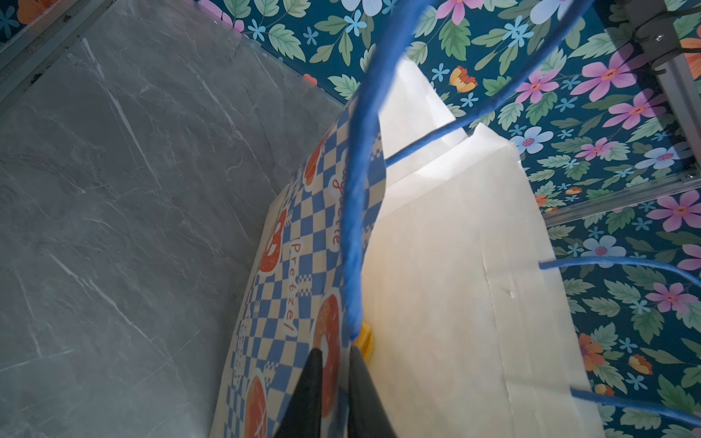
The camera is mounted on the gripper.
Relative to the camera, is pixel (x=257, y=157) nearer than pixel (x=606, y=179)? yes
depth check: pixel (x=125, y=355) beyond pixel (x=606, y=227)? no
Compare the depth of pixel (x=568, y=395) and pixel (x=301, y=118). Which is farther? pixel (x=301, y=118)
